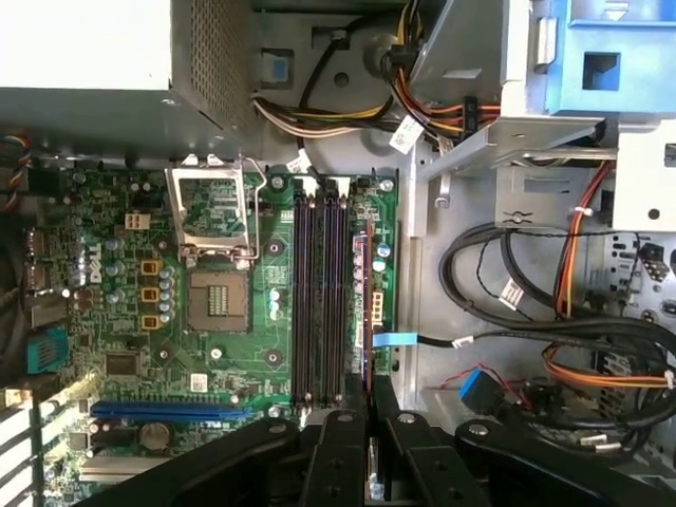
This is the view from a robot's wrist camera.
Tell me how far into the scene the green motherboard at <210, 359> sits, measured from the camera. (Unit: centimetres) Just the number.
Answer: 28.7
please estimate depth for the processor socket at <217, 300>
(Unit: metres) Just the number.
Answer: 0.283
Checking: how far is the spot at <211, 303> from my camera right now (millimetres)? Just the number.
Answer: 283
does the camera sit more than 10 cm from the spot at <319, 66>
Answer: yep
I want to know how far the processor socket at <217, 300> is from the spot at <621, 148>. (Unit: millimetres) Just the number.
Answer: 238
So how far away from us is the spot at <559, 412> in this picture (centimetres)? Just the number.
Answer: 25.9
